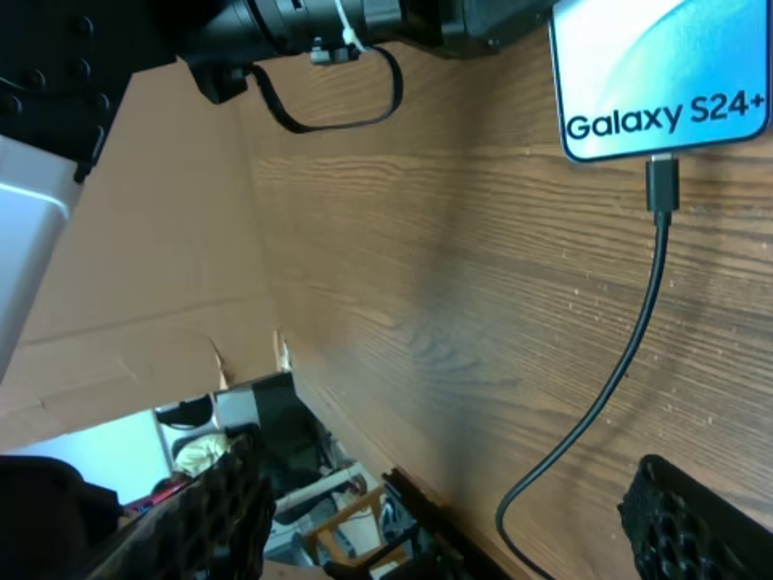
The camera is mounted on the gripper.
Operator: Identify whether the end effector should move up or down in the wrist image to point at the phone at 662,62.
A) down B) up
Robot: B
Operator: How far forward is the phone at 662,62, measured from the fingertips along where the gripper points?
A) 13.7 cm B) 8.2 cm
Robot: A
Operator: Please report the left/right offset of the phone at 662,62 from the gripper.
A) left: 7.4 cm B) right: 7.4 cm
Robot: B
